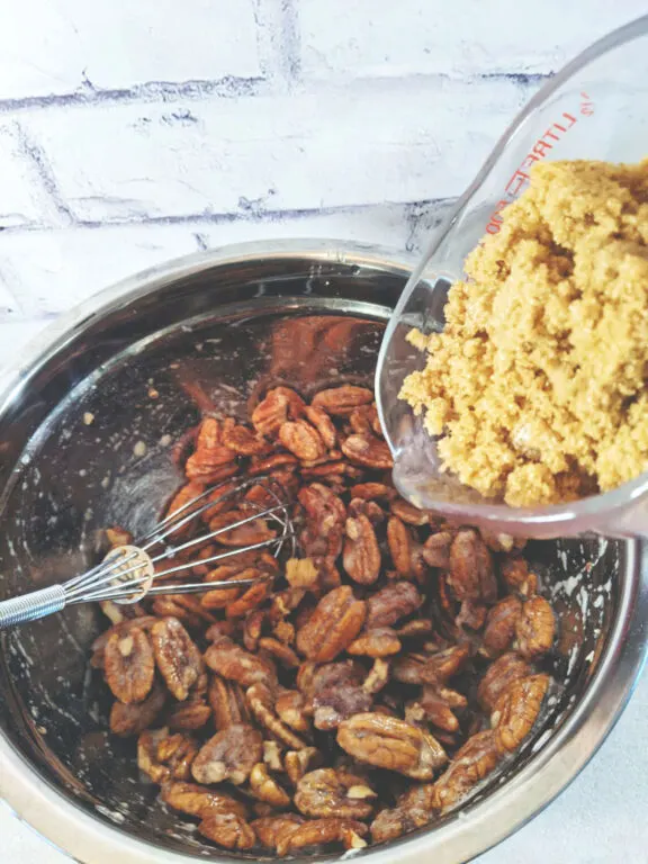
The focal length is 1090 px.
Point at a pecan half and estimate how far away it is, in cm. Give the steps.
Position in the image: (392, 745)
Edge pixels: (339, 727), (444, 763)
Apparent size = √((444 - 339)² + (763 - 727)²) = 111 px
True size ≈ 3.1 cm
Depth = focal length · true size / apparent size = 1090 · 3.1 / 111 = 30.4 cm
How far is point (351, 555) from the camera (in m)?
0.351
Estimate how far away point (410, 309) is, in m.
0.303
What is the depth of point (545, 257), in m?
0.260
